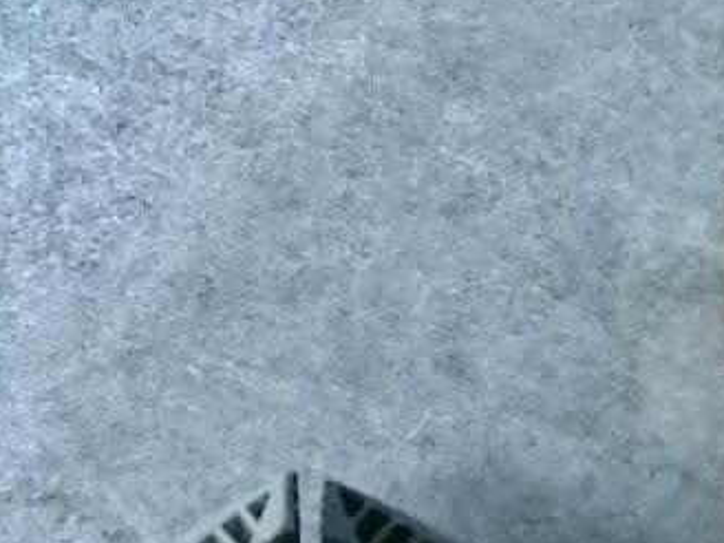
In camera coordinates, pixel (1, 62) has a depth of 16.0 cm.
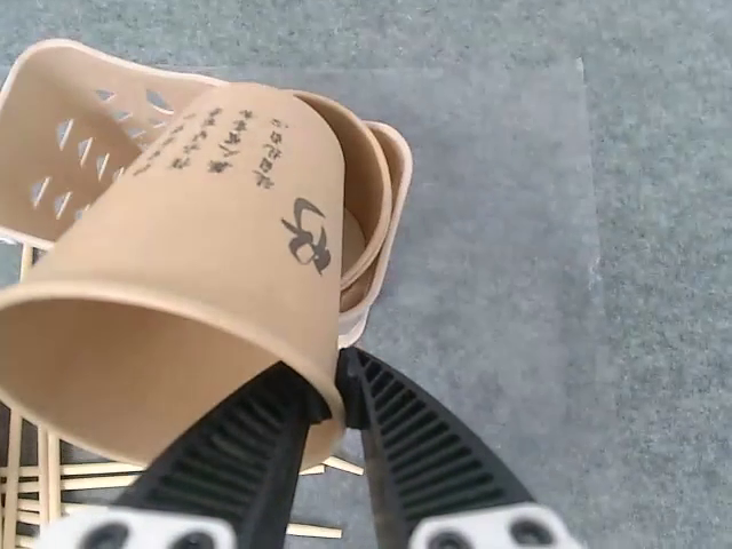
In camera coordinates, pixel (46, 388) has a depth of 12.4 cm.
